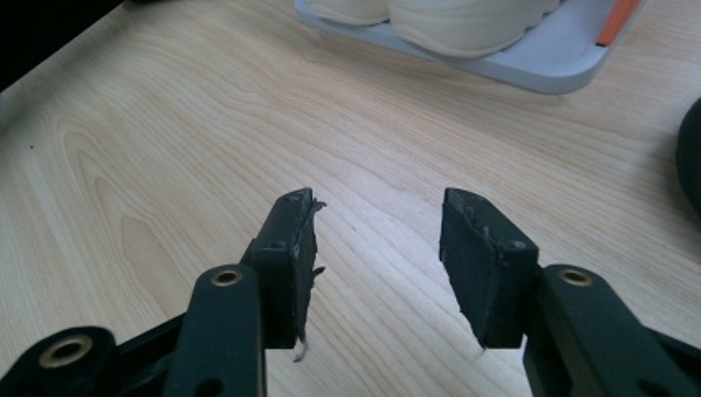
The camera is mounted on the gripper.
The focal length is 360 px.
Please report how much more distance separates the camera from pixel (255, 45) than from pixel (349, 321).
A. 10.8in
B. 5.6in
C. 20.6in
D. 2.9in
B.
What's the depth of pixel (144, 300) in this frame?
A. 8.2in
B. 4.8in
A.
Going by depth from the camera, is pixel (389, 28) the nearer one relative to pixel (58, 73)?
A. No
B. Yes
B.
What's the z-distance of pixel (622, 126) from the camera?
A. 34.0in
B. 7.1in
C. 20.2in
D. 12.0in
B.
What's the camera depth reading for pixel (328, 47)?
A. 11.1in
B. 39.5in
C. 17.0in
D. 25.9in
A.
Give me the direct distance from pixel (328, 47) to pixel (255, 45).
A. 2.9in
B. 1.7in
A.
